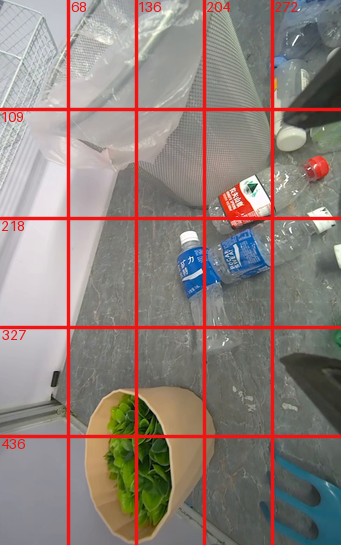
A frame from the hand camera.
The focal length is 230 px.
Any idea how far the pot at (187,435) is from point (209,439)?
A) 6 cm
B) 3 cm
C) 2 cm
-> A)
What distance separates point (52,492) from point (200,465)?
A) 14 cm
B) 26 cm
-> B)
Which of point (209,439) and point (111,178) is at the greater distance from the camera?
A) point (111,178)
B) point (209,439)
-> A)
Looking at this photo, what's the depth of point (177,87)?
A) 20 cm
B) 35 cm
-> A)
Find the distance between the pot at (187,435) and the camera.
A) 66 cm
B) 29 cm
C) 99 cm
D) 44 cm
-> B)
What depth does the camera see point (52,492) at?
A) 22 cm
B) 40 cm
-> B)
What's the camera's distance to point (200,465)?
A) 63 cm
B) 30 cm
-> B)
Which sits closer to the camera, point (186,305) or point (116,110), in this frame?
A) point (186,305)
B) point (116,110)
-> B)
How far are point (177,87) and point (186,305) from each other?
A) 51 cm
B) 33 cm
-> B)
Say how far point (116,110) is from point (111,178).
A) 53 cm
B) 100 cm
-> A)
